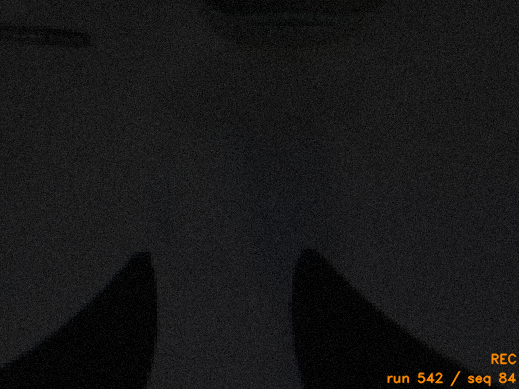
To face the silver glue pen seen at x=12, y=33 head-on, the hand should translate 17 cm left and 2 cm up.
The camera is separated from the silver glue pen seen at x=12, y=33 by 40 cm.
